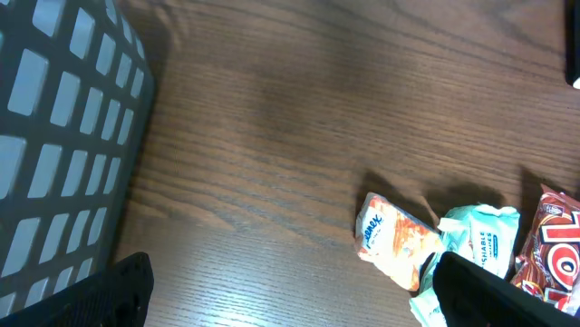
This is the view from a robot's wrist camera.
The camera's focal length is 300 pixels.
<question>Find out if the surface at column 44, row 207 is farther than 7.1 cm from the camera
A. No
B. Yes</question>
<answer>B. Yes</answer>
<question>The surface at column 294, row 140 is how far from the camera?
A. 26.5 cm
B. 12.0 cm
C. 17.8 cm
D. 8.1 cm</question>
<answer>A. 26.5 cm</answer>
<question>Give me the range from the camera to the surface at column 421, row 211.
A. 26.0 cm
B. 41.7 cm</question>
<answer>A. 26.0 cm</answer>
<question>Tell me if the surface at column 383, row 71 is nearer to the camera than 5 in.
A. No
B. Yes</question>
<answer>A. No</answer>
